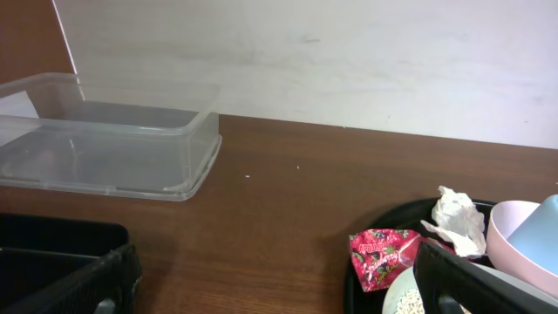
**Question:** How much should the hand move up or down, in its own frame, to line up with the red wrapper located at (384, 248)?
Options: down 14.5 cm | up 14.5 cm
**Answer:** down 14.5 cm

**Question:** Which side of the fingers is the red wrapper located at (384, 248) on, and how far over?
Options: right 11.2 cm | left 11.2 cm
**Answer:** right 11.2 cm

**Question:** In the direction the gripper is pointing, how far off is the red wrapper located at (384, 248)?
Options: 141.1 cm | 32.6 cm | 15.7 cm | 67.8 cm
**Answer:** 15.7 cm

